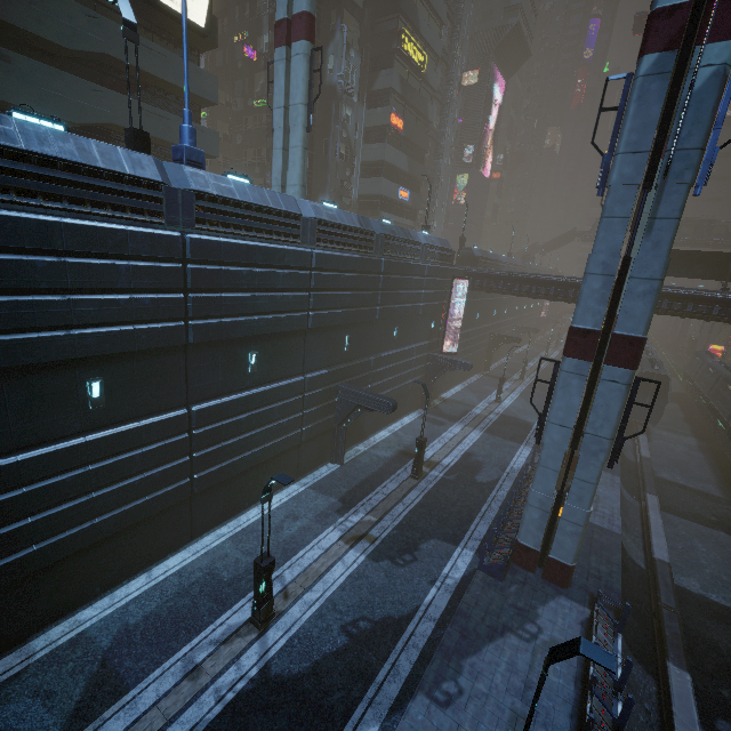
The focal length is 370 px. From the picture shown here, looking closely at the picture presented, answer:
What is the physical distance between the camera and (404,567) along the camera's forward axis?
14766 millimetres

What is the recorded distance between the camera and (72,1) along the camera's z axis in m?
16.5

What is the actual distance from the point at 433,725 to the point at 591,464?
30.8 ft

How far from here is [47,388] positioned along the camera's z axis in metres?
9.77

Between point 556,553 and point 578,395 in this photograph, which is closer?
point 578,395

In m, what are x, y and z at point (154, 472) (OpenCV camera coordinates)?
(-7.28, 3.69, 12.63)

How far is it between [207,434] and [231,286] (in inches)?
225

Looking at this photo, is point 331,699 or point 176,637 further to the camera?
point 176,637

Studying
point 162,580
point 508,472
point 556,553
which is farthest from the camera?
point 508,472

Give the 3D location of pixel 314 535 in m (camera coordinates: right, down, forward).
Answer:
(-2.22, 7.41, 15.96)

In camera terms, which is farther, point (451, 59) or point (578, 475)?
point (451, 59)

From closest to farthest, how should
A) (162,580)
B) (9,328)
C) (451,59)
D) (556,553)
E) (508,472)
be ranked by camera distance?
(9,328) < (162,580) < (556,553) < (508,472) < (451,59)

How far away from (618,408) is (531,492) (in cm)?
463

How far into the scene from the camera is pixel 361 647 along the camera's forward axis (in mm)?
11523

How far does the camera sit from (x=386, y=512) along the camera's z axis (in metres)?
17.9

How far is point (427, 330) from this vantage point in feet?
96.8

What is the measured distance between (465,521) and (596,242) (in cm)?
1331

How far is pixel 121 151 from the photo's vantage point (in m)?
10.5

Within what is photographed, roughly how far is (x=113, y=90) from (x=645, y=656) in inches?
1332

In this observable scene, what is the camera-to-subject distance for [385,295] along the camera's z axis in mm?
22453

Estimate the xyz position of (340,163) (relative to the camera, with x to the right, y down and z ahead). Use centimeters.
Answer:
(-218, -1787, 3241)

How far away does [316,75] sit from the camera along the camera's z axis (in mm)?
29828

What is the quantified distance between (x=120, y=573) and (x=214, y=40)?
1111 inches
